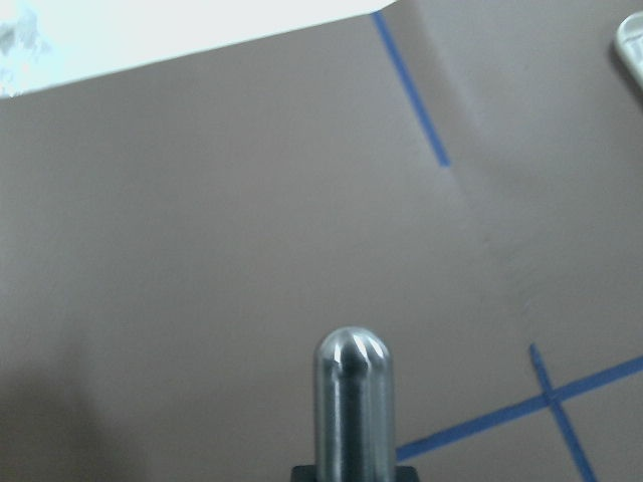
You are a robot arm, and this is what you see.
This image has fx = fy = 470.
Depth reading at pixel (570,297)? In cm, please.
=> Roughly 37.3cm.
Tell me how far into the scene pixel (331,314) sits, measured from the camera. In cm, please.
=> I'd say 36.5cm.
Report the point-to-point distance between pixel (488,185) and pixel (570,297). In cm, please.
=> Approximately 11.4cm.
